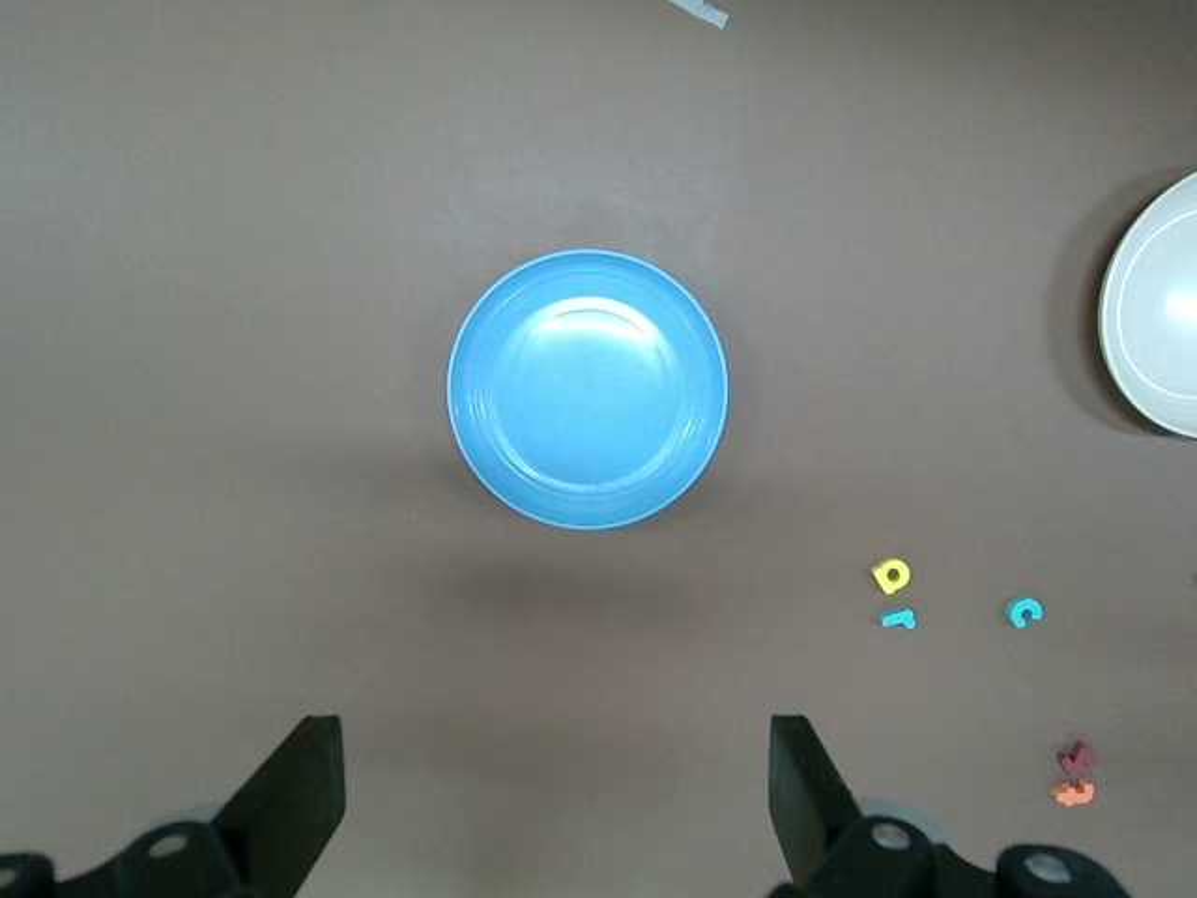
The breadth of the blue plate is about 20 cm.
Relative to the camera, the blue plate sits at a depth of 53 cm.
